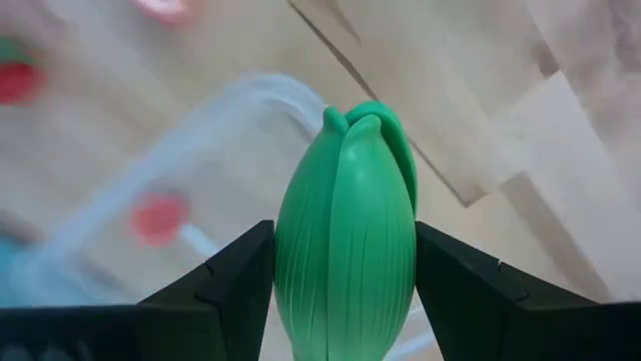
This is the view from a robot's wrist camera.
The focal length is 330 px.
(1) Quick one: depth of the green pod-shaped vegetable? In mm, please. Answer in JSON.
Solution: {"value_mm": 86}
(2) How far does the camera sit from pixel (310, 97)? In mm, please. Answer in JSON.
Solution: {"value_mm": 202}
